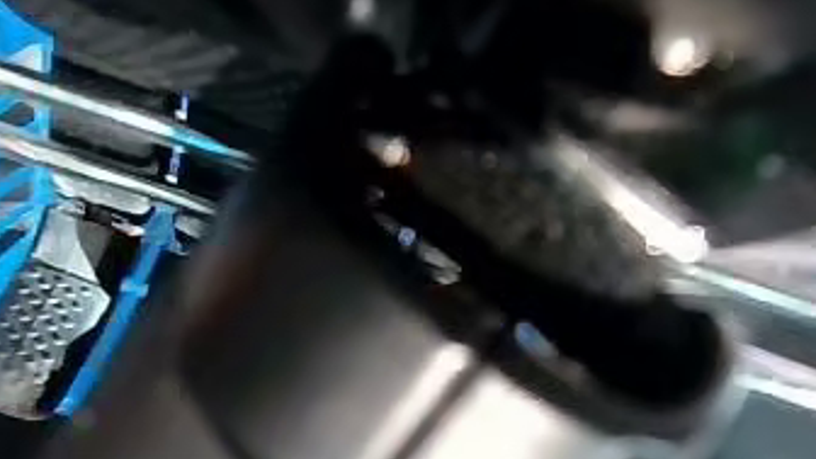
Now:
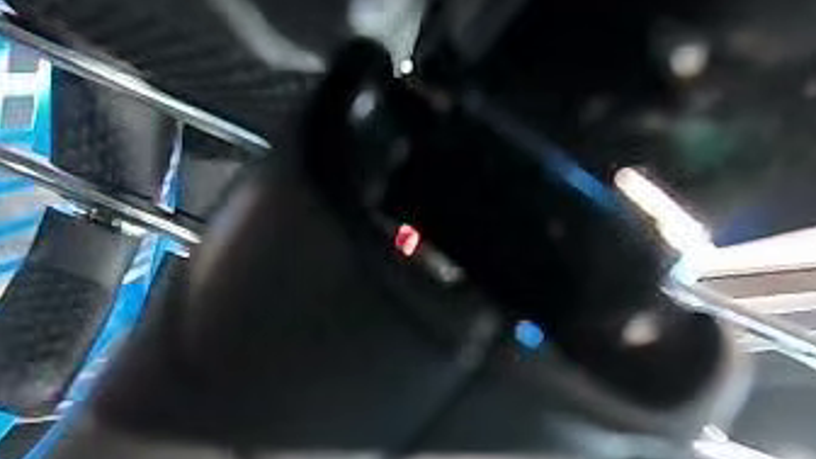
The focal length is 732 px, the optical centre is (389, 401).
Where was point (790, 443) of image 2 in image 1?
hidden
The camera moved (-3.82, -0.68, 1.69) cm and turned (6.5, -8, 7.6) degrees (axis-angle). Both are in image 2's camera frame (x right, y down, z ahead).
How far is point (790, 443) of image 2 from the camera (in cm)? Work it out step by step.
Same point in image 1: hidden, so can't triangulate
Estimated depth ≈ 67.8 cm
